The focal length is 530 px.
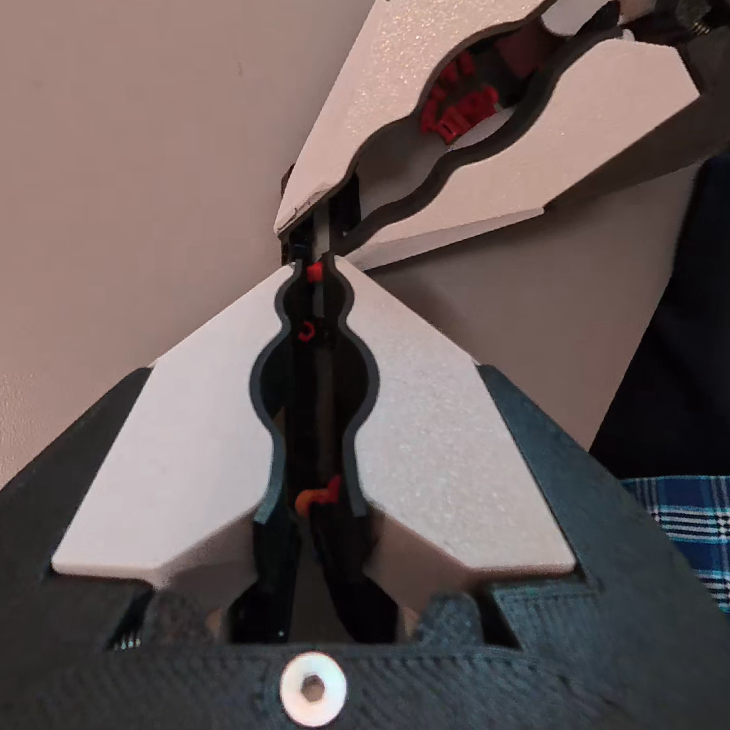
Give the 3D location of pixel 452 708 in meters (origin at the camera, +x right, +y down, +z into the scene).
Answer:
(0.008, 0.030, 0.052)

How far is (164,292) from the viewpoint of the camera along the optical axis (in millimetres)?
143

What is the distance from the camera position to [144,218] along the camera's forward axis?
0.142m

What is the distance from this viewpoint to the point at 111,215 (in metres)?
0.138

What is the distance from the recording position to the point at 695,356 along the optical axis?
21.9 centimetres

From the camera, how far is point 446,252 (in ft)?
0.616

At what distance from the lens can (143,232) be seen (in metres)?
0.142

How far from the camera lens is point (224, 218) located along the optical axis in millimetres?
152

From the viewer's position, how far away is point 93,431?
0.261 feet

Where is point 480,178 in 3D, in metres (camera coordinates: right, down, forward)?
(0.029, -0.048, 0.133)

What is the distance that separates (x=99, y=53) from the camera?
0.453ft

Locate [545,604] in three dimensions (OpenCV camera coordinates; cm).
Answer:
(2.0, 2.6, 6.4)
